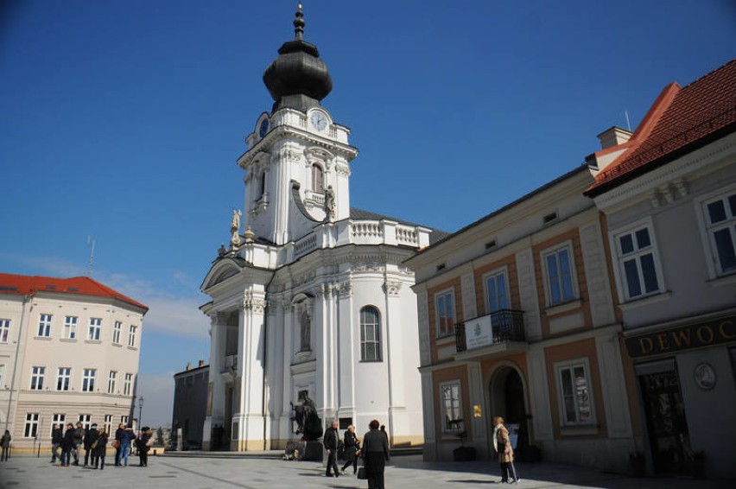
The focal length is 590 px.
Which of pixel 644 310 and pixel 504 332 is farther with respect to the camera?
pixel 504 332

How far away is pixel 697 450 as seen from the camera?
40.7 feet

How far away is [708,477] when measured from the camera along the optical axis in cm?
1210

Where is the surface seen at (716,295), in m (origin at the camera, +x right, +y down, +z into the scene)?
(7.39, 1.09, 12.45)

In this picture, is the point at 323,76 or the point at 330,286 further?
the point at 323,76

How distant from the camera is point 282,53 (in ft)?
140

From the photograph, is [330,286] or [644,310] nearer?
[644,310]

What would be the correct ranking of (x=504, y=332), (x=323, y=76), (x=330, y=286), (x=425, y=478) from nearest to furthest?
(x=425, y=478), (x=504, y=332), (x=330, y=286), (x=323, y=76)

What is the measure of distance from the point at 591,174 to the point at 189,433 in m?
46.8

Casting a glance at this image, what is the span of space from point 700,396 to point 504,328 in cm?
602

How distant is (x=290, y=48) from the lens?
4238 cm

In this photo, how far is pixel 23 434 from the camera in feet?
136

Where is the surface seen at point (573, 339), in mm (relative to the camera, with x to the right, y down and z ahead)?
(5656, 2608, 16172)

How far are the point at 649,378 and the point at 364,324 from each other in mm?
18615

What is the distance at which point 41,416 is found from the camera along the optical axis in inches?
1654

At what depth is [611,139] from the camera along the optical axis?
1755 centimetres

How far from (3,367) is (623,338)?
140ft

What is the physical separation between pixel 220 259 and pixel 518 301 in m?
24.6

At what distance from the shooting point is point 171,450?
126 ft

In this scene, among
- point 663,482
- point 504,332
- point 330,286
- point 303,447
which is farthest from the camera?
point 330,286

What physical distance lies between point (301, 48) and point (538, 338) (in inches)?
1252

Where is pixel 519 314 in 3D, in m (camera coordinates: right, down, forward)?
(4.63, 2.15, 17.91)

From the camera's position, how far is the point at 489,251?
19.5 m
